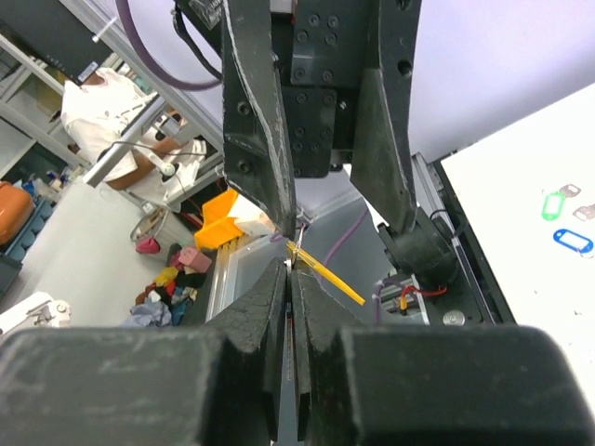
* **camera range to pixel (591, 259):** 17.9 in
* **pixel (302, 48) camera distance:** 7.2 in
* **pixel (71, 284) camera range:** 85.1 in
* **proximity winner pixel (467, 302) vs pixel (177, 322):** pixel (467, 302)
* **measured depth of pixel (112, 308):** 90.4 in
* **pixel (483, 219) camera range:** 22.8 in
